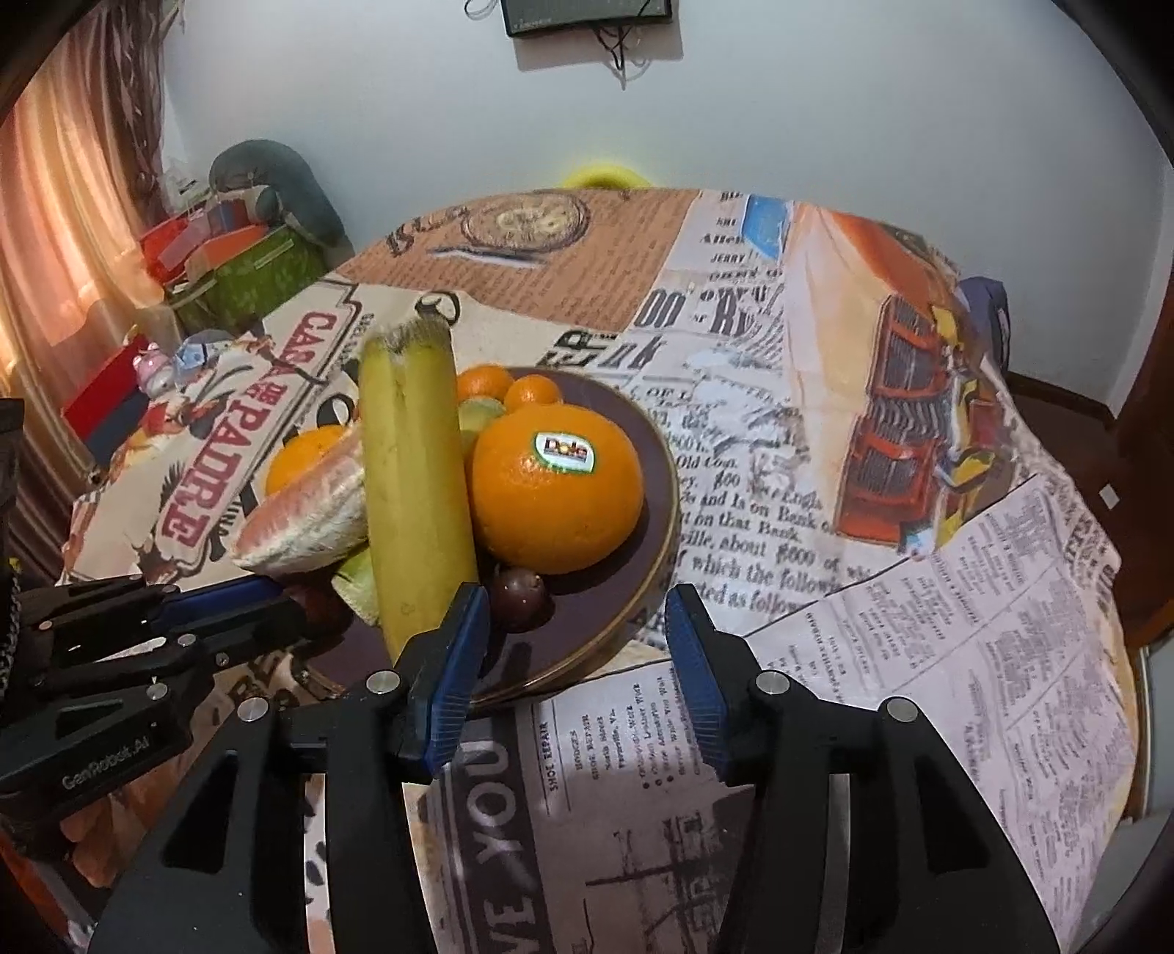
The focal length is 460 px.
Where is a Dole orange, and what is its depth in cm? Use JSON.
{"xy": [558, 500], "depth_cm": 13.9}
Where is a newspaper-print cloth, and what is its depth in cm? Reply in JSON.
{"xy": [844, 456], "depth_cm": 18.4}
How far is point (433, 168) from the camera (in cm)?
103.5
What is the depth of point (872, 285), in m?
0.269
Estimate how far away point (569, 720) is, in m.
0.137
